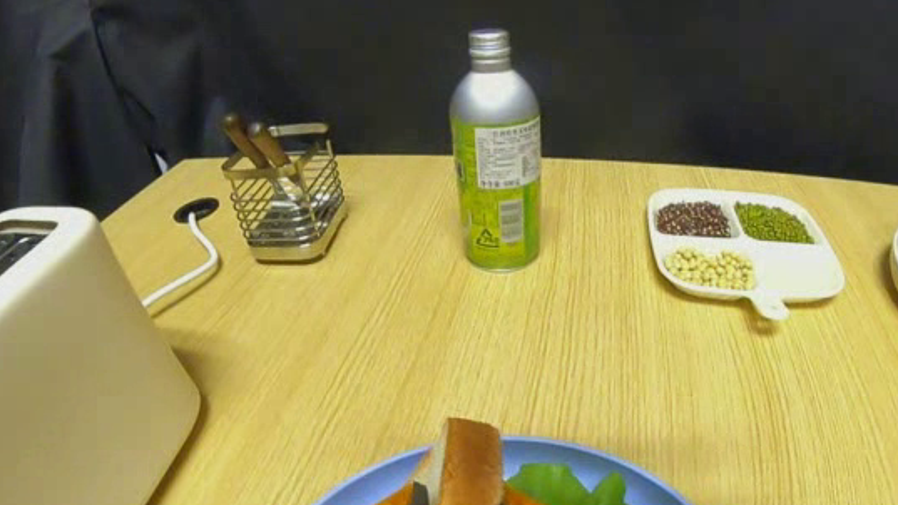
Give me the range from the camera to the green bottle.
0.352 meters
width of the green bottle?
0.060 meters
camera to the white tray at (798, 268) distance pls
0.378 meters
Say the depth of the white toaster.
0.161 meters
